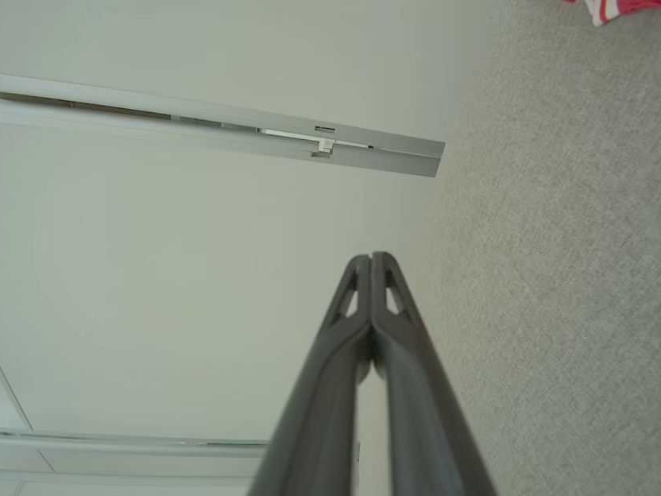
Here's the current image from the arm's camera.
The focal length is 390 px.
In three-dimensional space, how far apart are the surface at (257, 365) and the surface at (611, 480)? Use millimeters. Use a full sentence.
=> The direct distance between the surface at (257, 365) and the surface at (611, 480) works out to 998 mm.
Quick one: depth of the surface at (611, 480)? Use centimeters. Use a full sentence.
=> The estimated depth of the surface at (611, 480) from the camera is 15.8 cm.
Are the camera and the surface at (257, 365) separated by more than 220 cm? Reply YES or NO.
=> NO.
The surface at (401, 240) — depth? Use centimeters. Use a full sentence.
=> Measured from the camera, the surface at (401, 240) is 84.8 cm away.
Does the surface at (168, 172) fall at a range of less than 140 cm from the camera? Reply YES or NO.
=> YES.
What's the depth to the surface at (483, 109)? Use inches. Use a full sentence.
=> In camera coordinates, the surface at (483, 109) has a depth of 12.1 in.
